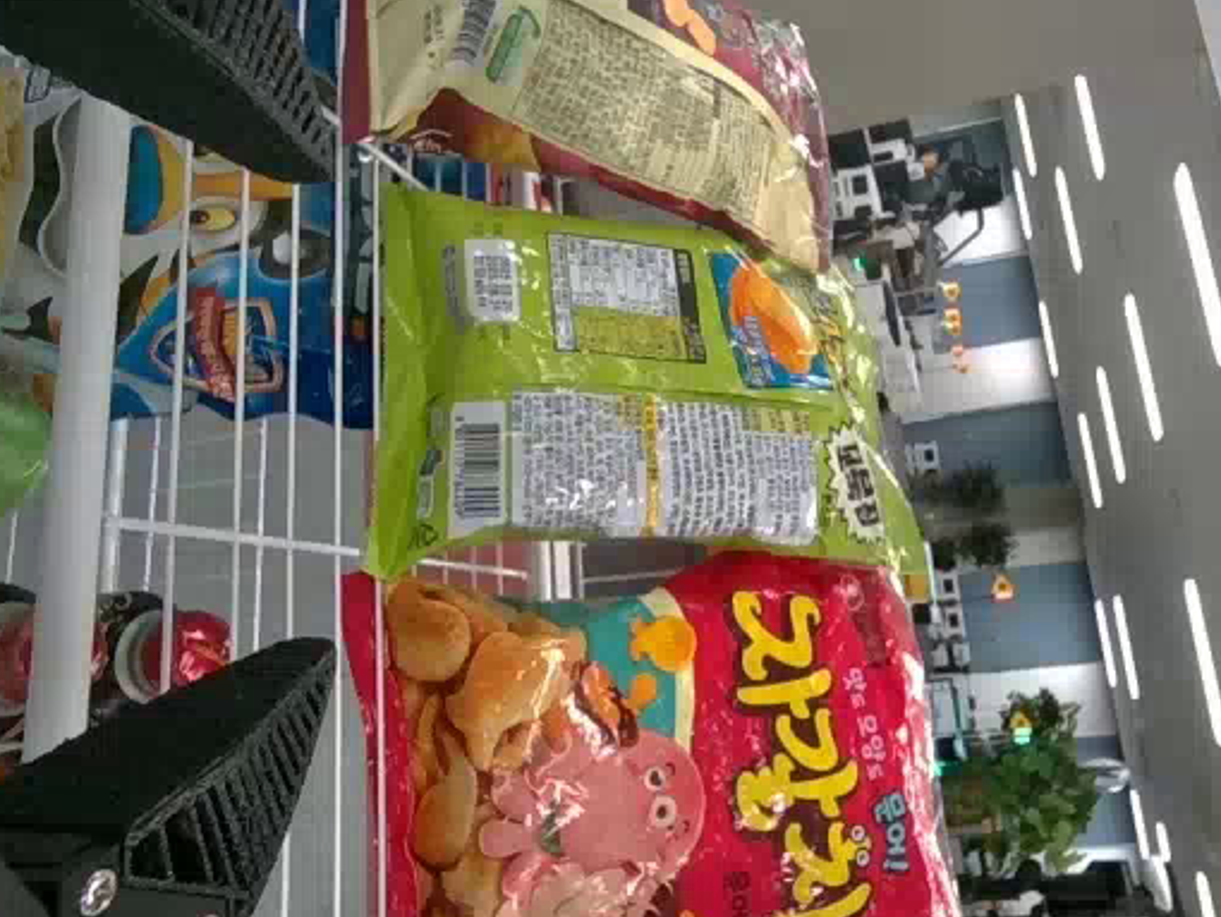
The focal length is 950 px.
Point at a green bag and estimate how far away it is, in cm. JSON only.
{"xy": [602, 377], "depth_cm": 37.2}
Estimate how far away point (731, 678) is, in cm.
36.4
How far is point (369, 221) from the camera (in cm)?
46.1
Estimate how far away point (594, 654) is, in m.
0.344
